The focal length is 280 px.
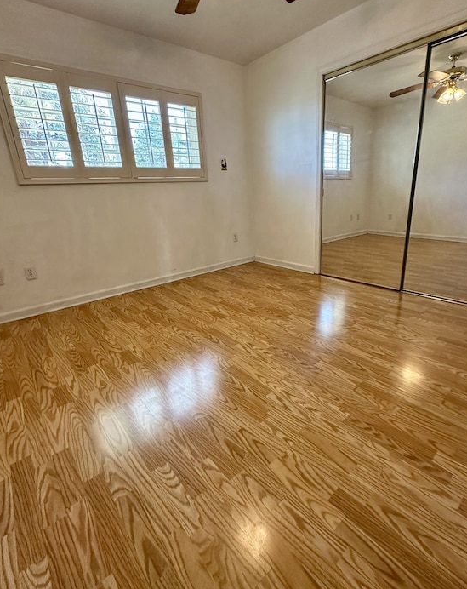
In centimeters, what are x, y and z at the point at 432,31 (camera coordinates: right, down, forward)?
(147, -193, 210)

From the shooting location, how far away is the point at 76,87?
254 centimetres

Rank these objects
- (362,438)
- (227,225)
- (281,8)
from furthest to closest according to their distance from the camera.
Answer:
(227,225), (281,8), (362,438)

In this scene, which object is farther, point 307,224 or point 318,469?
point 307,224

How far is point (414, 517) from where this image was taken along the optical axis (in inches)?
32.0

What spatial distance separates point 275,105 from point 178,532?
390 centimetres

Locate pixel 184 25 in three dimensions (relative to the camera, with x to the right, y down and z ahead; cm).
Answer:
(-43, -238, 266)

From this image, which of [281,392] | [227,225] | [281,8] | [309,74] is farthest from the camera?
[227,225]

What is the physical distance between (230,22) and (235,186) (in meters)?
1.52

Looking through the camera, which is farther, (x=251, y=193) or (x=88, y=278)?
(x=251, y=193)

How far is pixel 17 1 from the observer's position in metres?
2.24

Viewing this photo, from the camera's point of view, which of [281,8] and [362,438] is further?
[281,8]

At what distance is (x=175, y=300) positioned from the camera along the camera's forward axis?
110 inches

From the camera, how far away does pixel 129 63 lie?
9.10ft

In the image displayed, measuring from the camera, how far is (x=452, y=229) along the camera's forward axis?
165 inches

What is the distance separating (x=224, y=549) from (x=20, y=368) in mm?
1653

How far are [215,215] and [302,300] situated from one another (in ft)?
5.60

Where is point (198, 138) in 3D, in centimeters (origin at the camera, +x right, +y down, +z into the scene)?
(-38, -176, 332)

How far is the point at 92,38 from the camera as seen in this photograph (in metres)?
2.57

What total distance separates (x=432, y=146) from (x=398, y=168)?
3.15 feet

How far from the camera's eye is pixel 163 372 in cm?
166

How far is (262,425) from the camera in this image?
1.21 m

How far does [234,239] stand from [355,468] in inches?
128
